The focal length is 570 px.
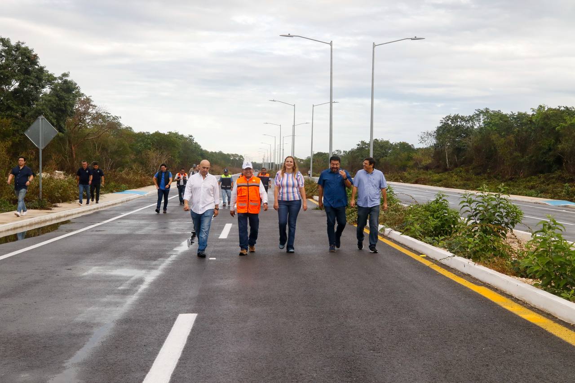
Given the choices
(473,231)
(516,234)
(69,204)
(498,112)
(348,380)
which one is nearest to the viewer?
(348,380)

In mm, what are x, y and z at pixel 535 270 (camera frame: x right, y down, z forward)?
(2895, 922, 6660)

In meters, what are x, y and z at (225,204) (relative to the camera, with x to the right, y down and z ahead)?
(-2.66, 0.54, 24.55)

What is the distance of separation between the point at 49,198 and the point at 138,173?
26490 millimetres

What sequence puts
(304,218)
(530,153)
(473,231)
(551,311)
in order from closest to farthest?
(551,311)
(473,231)
(304,218)
(530,153)

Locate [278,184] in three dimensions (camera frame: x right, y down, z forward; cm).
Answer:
(-16, -13, 1072)

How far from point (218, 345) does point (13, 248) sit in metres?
7.62

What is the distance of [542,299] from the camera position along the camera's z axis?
6.24 metres

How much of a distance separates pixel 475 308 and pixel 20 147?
39.0m

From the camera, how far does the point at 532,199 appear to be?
108ft

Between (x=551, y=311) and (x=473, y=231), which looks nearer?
(x=551, y=311)

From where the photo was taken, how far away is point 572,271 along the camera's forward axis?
21.1 feet

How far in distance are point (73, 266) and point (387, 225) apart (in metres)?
7.92

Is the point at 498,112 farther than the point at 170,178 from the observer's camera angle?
Yes

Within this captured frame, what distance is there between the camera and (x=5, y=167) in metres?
21.5

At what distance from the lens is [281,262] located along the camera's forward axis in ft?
31.2

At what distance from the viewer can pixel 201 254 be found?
998 centimetres

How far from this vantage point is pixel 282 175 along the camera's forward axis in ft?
35.0

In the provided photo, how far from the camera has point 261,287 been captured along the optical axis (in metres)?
7.39

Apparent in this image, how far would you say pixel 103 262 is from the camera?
30.6 feet

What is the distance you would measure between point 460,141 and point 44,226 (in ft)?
176

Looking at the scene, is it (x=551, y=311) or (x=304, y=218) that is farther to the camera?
(x=304, y=218)

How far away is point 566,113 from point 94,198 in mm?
36280
